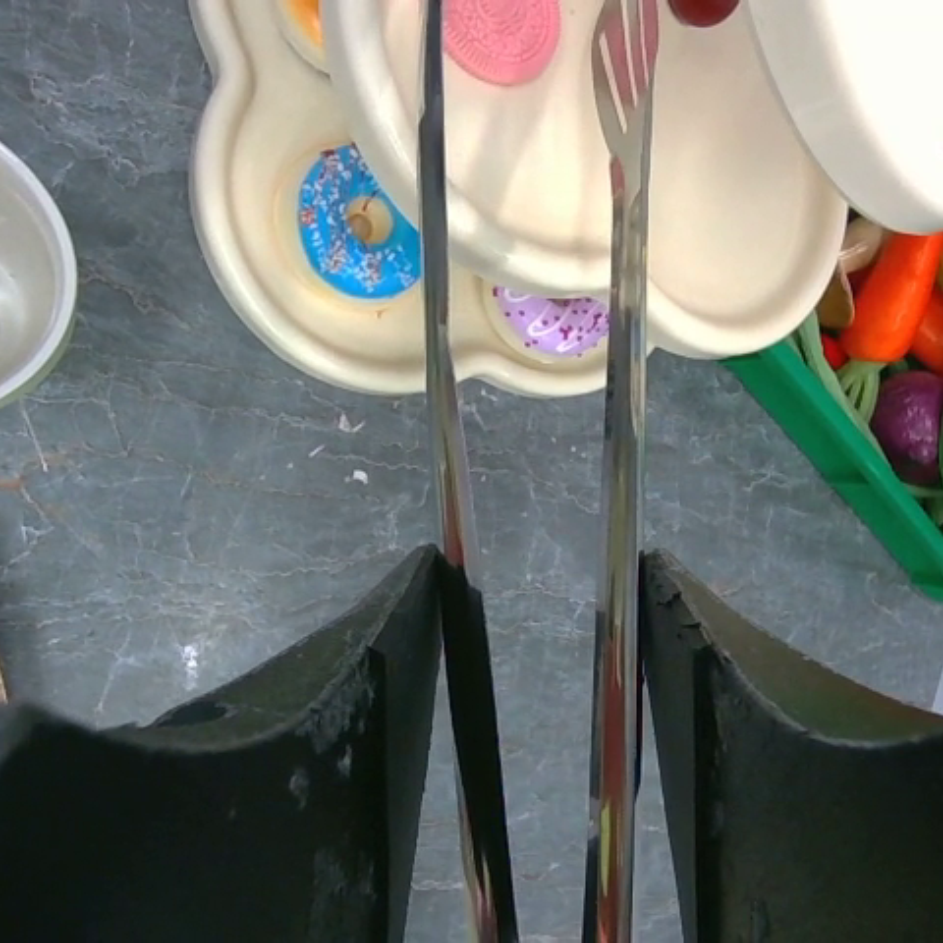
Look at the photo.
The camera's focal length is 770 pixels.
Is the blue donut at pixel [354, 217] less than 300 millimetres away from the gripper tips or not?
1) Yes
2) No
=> 1) Yes
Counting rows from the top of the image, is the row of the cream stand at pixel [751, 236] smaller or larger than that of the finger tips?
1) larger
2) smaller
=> 2) smaller
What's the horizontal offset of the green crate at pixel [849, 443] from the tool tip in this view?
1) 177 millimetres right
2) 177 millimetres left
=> 1) 177 millimetres right
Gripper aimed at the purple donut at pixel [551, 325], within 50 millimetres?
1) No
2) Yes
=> 1) No
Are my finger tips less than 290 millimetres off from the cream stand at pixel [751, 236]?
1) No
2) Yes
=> 2) Yes
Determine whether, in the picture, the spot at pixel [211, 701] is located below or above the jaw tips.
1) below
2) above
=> 1) below
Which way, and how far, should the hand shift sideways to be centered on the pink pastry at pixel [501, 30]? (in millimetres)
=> 11 millimetres left.
